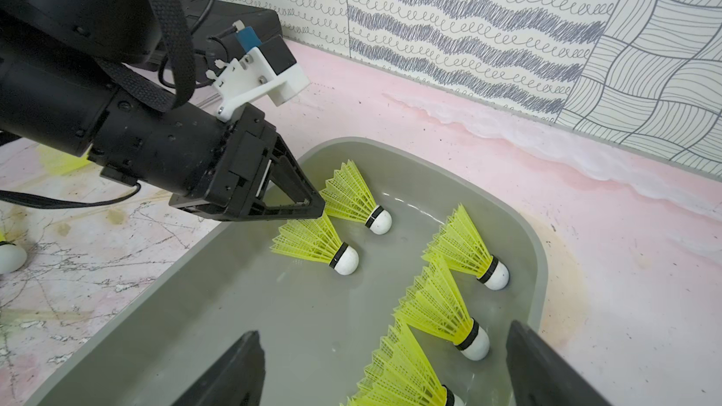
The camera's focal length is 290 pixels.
### Is the shallow grey plastic storage box at pixel (232, 289) sitting left or right of the fingertips?
Left

### How long is a straight line from the fingertips to the shuttlecock at pixel (348, 197)? I need it in cm.
22 centimetres

### gripper pushed 6 centimetres where it points... still short of the shallow grey plastic storage box at pixel (232, 289)? Reply YES or NO.
YES

